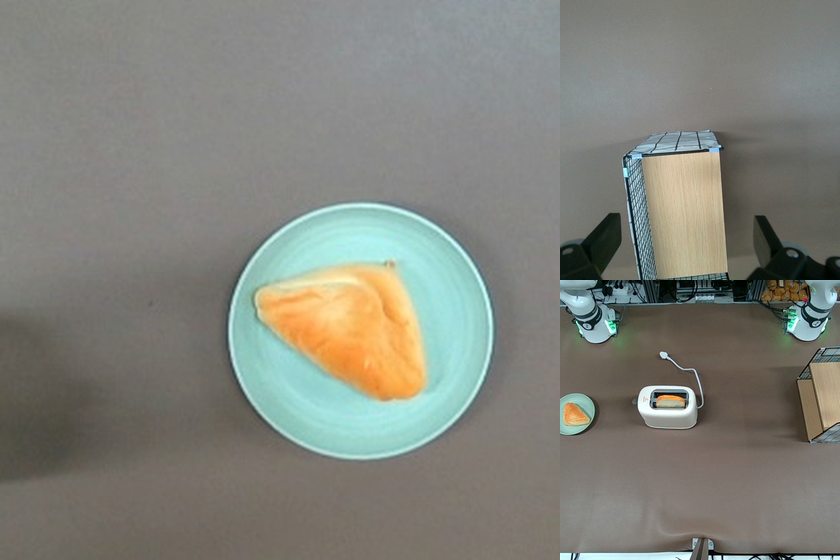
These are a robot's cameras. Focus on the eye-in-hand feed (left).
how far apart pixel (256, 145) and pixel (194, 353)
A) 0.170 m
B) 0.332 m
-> A)
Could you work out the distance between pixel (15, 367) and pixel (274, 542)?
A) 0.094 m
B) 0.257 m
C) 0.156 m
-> B)
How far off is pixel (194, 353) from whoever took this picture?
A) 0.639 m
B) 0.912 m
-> A)
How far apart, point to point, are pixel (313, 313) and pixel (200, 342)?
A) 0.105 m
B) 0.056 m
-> A)
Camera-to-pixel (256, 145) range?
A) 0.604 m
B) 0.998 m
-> A)
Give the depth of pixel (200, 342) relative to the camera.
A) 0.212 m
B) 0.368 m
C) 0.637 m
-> C)
